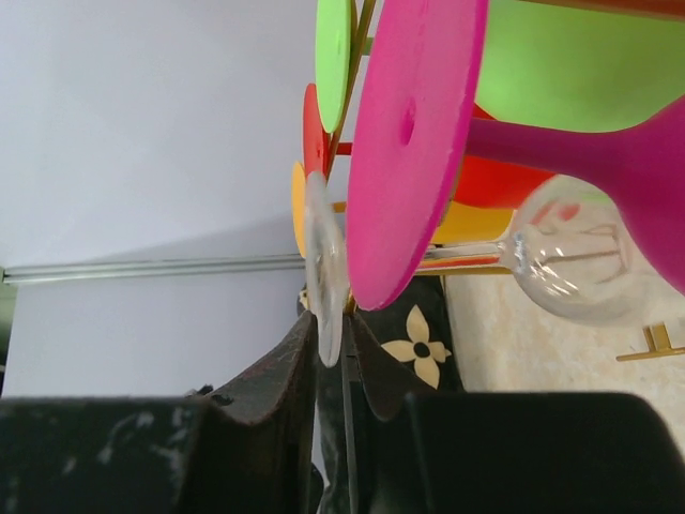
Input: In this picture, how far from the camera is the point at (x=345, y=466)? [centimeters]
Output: Maybe 78.3 centimeters.
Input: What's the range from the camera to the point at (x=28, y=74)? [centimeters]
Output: Around 46.1 centimeters.
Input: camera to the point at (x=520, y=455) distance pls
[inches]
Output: The point at (x=520, y=455) sits about 1.2 inches away.
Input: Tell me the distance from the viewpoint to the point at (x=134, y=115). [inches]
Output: Close to 21.3 inches.
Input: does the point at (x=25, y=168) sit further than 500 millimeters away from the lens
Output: yep
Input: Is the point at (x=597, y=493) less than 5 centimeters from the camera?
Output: yep
